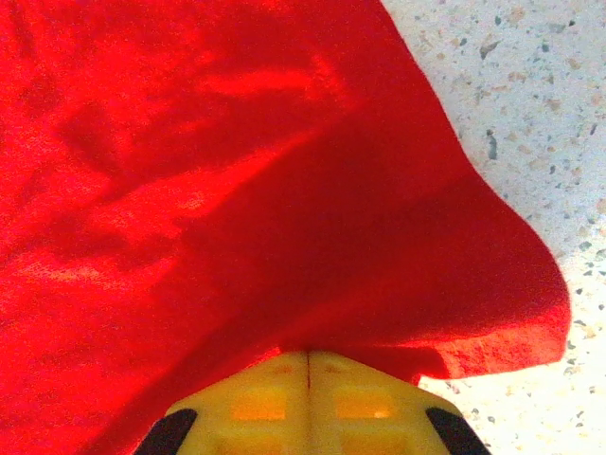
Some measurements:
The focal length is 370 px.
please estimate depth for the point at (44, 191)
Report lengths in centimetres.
That's 10.4 centimeters.
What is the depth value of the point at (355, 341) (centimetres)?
Around 10.3 centimeters.
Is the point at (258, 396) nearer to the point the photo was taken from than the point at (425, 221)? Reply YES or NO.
YES
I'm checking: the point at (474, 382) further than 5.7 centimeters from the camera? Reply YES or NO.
YES
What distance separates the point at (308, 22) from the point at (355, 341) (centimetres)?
Just about 8.5 centimeters.
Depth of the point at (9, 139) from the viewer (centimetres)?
Around 10.3 centimeters.
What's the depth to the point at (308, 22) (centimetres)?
Close to 9.3 centimeters.
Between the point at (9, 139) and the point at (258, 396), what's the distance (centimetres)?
approx 10.0 centimeters
